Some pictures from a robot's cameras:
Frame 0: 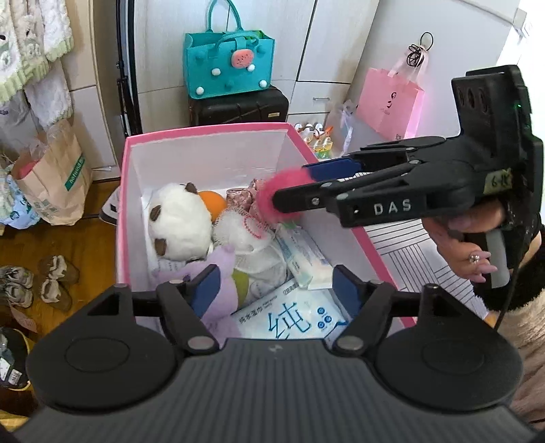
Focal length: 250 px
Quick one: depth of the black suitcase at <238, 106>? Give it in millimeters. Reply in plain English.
Somewhere near 805 millimetres.
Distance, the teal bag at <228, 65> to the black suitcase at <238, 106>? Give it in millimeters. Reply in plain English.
About 149 millimetres apart.
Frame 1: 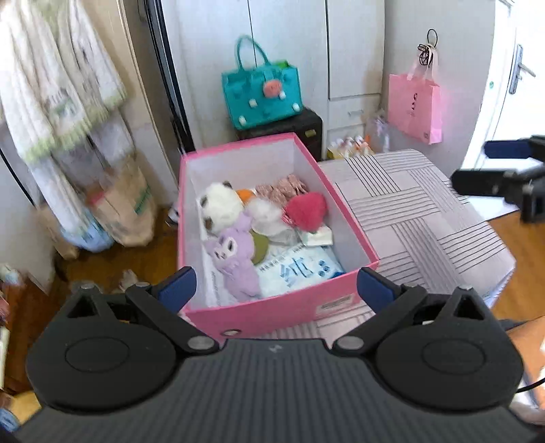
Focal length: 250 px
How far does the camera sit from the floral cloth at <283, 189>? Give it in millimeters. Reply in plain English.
Roughly 413 millimetres.
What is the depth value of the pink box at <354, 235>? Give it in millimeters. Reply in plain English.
About 289 millimetres.
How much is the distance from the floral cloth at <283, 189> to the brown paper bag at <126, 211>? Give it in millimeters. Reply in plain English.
~847 millimetres
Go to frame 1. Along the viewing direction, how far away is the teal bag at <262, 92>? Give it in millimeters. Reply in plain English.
I'd estimate 884 millimetres.
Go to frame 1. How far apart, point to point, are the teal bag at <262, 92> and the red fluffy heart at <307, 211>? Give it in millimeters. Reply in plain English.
They're about 699 millimetres apart.
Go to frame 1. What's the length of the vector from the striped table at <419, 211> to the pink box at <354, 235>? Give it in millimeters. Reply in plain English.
I get 232 millimetres.
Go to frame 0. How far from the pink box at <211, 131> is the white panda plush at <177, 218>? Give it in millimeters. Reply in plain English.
Somewhere around 111 millimetres.
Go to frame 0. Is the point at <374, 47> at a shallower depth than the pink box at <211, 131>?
No
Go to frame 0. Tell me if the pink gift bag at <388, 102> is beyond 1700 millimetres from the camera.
No
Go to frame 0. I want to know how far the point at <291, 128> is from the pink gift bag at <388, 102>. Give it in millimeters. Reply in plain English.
Estimated: 840 millimetres.
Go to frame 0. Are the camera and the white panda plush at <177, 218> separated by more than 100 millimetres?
Yes
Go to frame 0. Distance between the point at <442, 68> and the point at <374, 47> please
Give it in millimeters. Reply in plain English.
411 millimetres or so.
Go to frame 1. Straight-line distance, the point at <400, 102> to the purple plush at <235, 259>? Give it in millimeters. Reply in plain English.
I get 1092 millimetres.
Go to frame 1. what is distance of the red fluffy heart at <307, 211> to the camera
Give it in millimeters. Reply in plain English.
352 millimetres or so.
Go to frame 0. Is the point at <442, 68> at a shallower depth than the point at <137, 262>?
No
